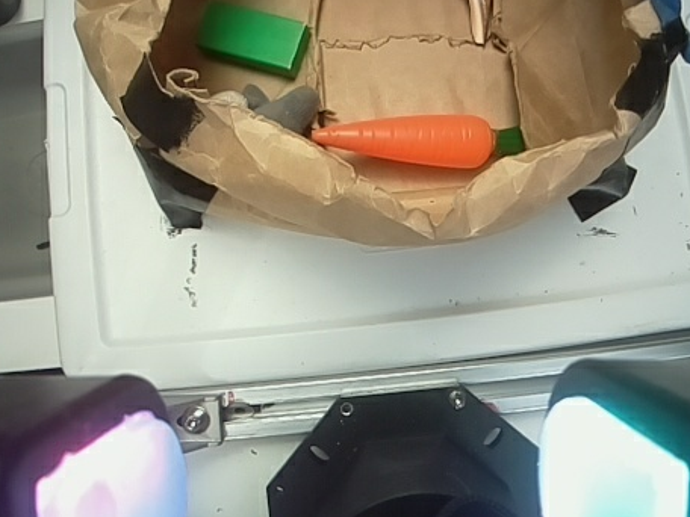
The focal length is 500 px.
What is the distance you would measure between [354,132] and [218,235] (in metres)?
0.100

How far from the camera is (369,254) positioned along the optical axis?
0.287 m

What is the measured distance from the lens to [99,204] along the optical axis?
29.5cm

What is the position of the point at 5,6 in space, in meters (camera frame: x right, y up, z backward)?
(-0.235, 0.173, -0.316)

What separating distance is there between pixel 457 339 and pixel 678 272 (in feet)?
0.446

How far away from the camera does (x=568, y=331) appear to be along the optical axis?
11.13 inches

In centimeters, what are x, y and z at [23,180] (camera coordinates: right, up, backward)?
(-24.3, 5.8, -36.2)

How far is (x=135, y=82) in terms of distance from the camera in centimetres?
18.0

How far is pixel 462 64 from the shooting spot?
0.287 metres

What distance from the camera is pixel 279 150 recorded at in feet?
0.576

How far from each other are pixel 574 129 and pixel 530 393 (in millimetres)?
153

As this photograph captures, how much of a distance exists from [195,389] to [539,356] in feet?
0.647

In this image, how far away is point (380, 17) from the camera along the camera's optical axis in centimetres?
29.1

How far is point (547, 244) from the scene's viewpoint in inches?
11.23

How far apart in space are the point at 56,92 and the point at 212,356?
0.194m

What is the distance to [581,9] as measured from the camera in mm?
279

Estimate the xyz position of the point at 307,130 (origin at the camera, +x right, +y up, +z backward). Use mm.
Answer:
(-20, 68, -265)

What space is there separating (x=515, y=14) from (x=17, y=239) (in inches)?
14.86
